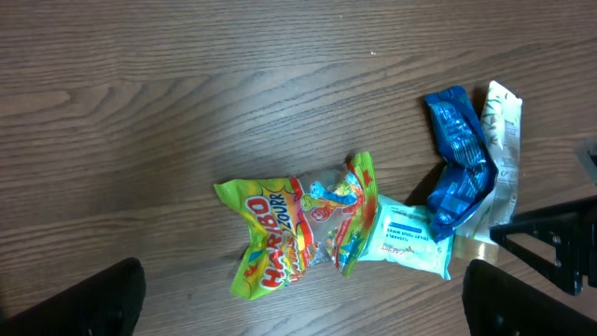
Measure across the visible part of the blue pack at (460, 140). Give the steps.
Physical size ~ 15.4 cm
Edge pixels: (459, 87), (463, 221)
Apparent size = sqrt((463 - 459)**2 + (221 - 87)**2) = 134 px
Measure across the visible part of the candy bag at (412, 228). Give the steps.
Physical size ~ 7.1 cm
Edge pixels: (405, 265), (418, 205)
Apparent size = sqrt((418 - 405)**2 + (265 - 205)**2) = 61 px
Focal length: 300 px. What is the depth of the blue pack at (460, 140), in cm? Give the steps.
Depth = focal length * physical size / apparent size = 300 * 15.4 / 134 = 34.5 cm
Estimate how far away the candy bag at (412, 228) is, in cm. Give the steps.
Depth = focal length * physical size / apparent size = 300 * 7.1 / 61 = 34.9 cm
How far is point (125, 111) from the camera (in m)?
0.297
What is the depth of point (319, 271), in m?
0.361
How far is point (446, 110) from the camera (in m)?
0.337
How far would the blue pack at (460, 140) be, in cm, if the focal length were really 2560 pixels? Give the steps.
Depth = focal length * physical size / apparent size = 2560 * 15.4 / 134 = 294.2 cm
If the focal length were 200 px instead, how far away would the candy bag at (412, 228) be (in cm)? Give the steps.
Depth = focal length * physical size / apparent size = 200 * 7.1 / 61 = 23.3 cm
